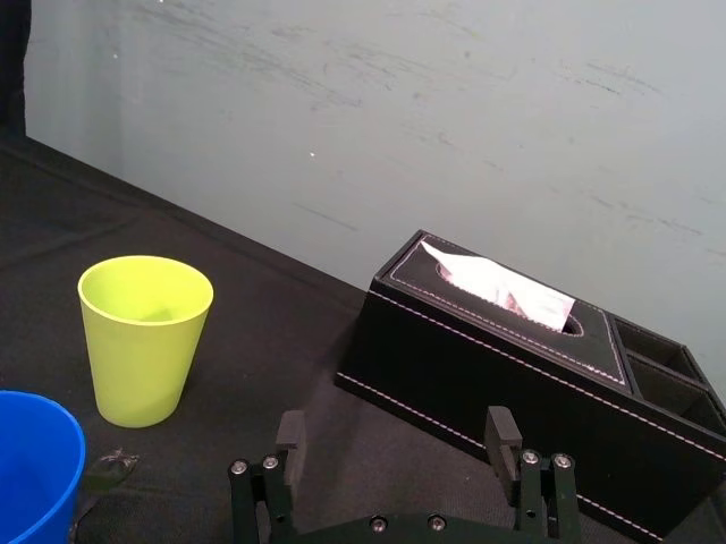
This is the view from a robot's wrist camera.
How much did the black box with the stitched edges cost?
Can't tell from the photo.
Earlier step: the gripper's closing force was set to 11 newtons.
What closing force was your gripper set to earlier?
It was set to 11 newtons.
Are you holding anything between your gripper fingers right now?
No, there is nothing between my gripper fingers.
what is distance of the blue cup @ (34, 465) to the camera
The camera is 6.6 inches from the blue cup @ (34, 465).
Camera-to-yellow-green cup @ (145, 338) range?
I'd estimate 8.3 inches.
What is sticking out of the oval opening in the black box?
A white tissue.
